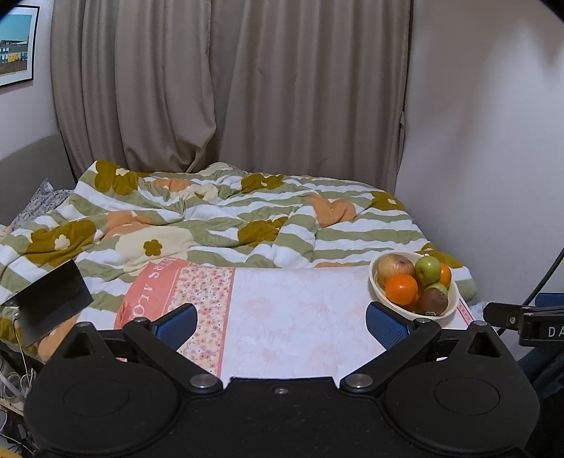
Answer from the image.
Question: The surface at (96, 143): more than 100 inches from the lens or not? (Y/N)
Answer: N.

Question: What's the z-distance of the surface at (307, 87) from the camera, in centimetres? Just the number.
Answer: 124.8

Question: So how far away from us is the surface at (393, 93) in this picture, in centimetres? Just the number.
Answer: 123.3

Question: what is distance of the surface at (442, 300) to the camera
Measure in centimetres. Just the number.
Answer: 37.5

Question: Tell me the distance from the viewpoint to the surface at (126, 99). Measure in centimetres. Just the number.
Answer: 109.7

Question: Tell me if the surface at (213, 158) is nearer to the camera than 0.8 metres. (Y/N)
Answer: N.

